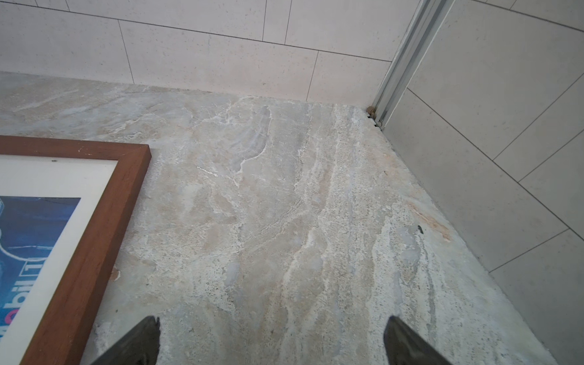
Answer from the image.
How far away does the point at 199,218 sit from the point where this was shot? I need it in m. about 0.199 m
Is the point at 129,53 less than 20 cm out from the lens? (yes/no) no
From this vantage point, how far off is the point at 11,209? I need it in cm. about 16.2 cm
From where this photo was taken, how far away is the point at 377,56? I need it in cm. about 42.9 cm
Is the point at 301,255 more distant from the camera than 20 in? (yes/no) no
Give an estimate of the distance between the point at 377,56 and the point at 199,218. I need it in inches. about 16.0 in
